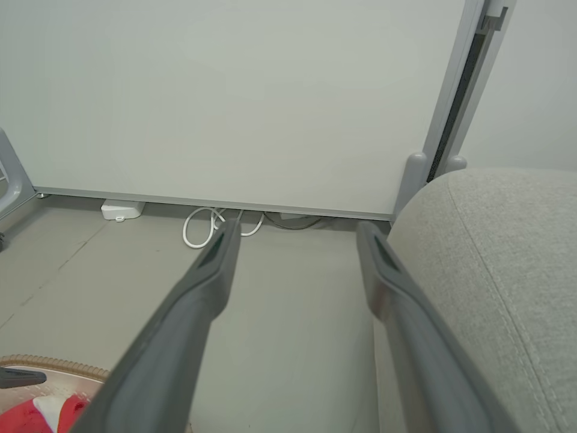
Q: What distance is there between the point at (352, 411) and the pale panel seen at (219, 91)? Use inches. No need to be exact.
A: Roughly 23 inches.
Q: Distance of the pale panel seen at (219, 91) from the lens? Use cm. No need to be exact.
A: Roughly 56 centimetres.
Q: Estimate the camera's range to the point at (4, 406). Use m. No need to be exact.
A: Roughly 0.34 metres.
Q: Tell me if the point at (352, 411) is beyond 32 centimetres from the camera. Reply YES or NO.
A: YES.
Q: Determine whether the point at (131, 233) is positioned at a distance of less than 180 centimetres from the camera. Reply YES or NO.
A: YES.
